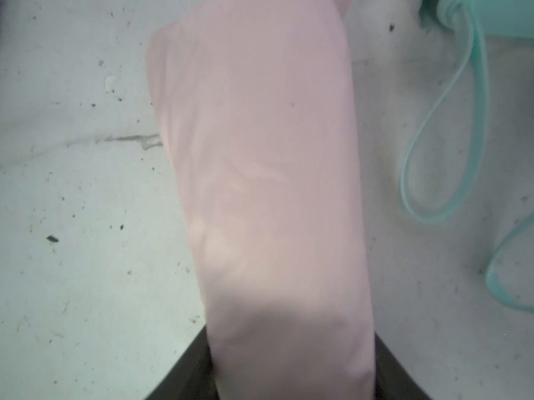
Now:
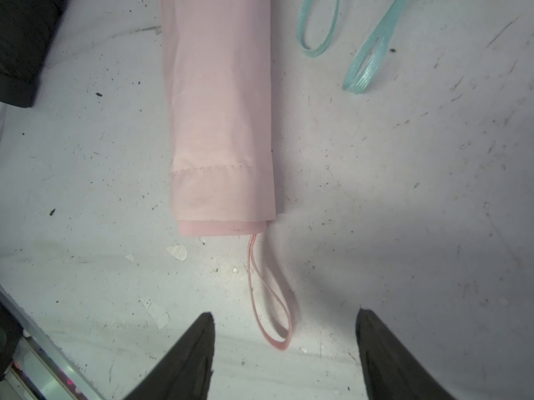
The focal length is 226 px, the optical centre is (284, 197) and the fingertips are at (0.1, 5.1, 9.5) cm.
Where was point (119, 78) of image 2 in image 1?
[86, 216]
